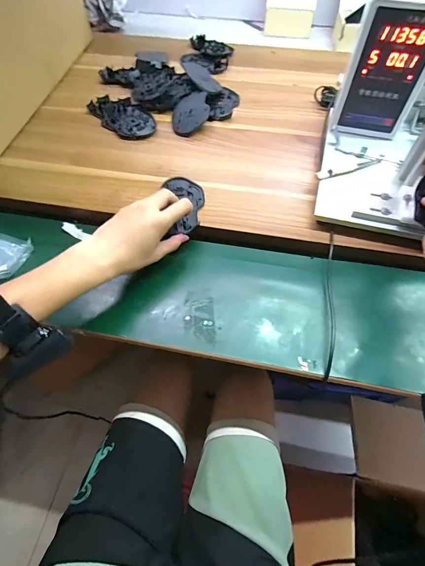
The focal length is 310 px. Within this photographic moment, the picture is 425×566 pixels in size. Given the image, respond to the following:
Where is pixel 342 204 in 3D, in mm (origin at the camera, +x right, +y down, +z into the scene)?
(185, -111, 441)

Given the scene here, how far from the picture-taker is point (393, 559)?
79.5cm

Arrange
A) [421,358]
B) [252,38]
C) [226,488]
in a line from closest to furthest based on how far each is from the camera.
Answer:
[421,358] → [226,488] → [252,38]

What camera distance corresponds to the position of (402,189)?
44.1 cm

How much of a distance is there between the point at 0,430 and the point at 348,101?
1226 millimetres

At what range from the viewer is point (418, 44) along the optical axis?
415mm

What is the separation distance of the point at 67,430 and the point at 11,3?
1.097m

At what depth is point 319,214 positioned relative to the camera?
17.41 inches

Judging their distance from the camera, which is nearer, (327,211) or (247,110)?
(327,211)

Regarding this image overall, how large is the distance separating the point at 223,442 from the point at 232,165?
46.6 cm

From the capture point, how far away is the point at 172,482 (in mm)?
491

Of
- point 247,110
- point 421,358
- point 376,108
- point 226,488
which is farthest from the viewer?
point 247,110

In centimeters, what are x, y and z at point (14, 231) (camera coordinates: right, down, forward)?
(-30.0, -7.9, 46.8)

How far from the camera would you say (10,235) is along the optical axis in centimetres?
46.3

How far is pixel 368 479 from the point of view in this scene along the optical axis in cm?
60.5

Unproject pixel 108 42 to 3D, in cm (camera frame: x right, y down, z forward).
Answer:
(-26.6, -61.5, 78.9)

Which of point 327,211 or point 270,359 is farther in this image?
point 327,211

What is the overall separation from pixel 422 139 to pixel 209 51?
570 millimetres

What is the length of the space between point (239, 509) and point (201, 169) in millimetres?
526

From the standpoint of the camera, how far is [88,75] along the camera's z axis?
0.686m

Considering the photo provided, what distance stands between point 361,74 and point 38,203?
52.4 centimetres

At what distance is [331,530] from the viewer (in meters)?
0.584

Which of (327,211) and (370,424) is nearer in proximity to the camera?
(327,211)
